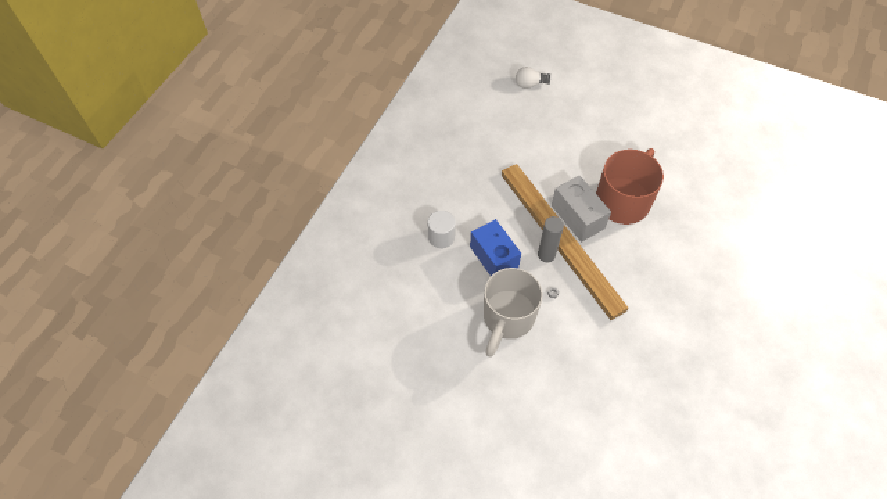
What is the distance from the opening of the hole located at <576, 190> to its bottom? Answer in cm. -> 0.4 centimeters
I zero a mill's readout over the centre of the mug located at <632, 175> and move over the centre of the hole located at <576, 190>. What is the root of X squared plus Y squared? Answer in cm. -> 7.6 centimeters
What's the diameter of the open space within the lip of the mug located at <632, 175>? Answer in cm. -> 7.6 centimeters
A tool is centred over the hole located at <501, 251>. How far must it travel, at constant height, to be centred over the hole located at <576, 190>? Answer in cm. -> 14.0 centimeters
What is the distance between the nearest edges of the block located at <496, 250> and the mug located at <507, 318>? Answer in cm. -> 1.8 centimeters
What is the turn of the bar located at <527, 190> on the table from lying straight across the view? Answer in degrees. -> 60°
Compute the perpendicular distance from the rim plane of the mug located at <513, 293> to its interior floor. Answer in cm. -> 5.7 centimeters
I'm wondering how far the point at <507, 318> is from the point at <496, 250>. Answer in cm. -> 11.9 centimeters
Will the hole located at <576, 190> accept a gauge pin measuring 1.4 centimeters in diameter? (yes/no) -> Yes
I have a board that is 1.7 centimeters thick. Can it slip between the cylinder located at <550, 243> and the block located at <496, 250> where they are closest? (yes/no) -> Yes
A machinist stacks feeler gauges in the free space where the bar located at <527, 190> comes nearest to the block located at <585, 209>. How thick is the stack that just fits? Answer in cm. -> 0.8 centimeters
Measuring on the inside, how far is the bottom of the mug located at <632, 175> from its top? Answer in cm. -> 6.4 centimeters
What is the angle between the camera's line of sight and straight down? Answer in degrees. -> 30°
